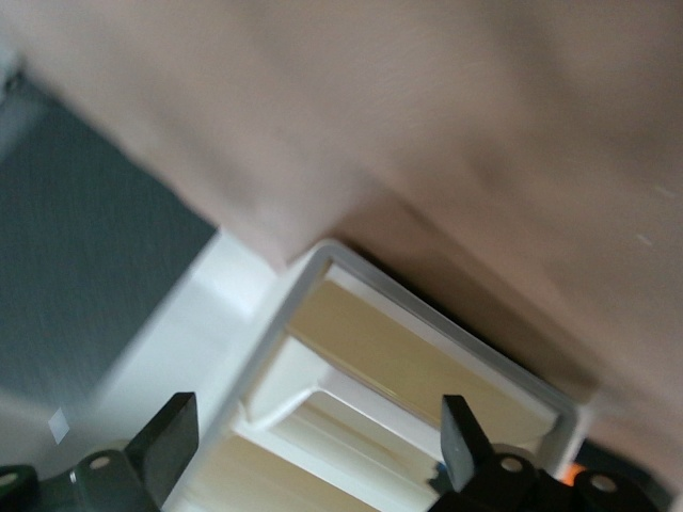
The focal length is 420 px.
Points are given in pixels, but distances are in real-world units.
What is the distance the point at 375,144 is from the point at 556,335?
0.539ft

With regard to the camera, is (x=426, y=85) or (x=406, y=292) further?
(x=406, y=292)

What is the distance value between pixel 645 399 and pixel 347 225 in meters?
0.221

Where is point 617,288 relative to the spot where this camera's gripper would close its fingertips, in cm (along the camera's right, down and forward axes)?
(12.0, -5.1, 0.1)

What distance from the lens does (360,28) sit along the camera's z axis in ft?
0.412

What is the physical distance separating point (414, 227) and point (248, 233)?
401 mm

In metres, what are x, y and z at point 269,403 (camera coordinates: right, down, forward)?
(-0.052, 0.099, 0.287)

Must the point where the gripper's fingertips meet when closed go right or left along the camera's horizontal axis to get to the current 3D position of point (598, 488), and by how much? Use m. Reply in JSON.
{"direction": "right", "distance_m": 0.068}

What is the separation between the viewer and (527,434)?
1.235ft

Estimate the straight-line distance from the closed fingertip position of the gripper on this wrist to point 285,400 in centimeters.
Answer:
11.1

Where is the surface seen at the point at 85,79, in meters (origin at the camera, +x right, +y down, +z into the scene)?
(-0.240, -0.168, 0.379)

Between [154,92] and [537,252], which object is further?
[154,92]

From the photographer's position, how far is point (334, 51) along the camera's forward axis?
0.142 meters

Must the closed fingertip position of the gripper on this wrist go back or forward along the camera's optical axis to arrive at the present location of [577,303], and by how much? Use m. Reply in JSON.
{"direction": "forward", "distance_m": 0.032}

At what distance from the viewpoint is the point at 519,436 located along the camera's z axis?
37.7cm

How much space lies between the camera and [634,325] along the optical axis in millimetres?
184

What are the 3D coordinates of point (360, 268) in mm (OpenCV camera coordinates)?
(12, 6, 331)

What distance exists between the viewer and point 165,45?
217mm

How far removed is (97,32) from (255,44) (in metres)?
0.163

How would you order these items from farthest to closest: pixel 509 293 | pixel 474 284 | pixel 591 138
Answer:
pixel 474 284
pixel 509 293
pixel 591 138

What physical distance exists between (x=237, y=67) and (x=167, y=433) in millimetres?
159

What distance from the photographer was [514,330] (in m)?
0.287

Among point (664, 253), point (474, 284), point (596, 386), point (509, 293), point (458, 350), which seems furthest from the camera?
point (458, 350)

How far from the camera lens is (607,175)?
118mm

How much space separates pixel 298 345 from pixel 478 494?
236 mm

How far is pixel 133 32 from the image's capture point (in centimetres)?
22.7

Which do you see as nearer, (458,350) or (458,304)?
(458,304)
